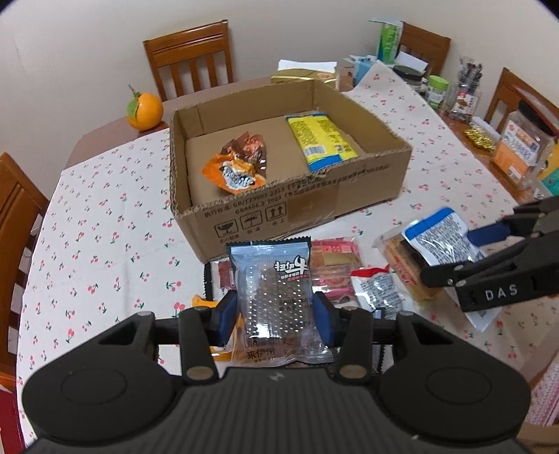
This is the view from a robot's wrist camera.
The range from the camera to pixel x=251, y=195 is 8.4 in.
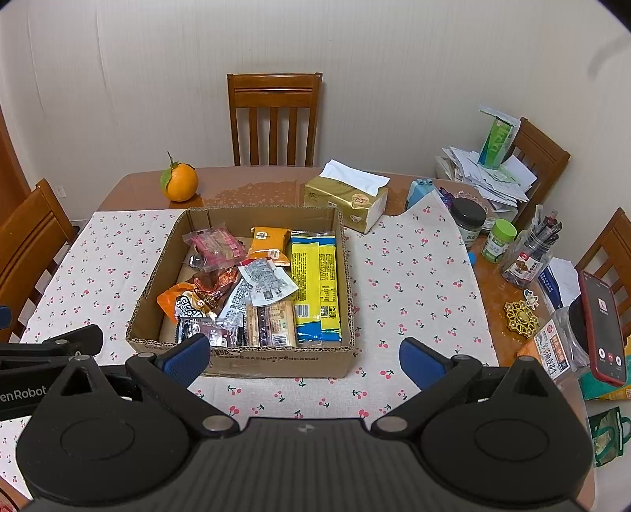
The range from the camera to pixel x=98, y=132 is 44.6 in.
